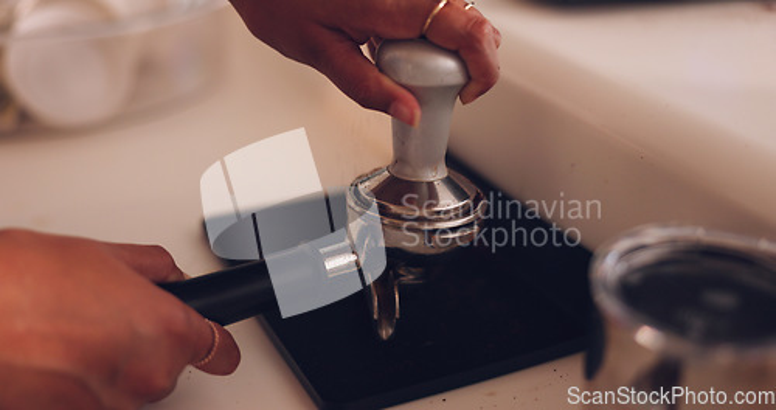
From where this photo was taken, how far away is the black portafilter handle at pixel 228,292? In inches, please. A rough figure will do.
It's roughly 25 in from the lens.
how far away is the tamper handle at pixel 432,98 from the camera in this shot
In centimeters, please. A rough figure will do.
It's roughly 62 cm from the lens.
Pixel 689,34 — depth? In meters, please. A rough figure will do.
Roughly 0.81 m from the viewpoint.
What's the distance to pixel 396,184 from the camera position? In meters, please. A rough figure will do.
Around 0.65 m.
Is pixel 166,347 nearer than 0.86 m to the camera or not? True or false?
true
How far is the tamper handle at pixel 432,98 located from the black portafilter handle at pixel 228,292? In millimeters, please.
Straight line: 137 mm.
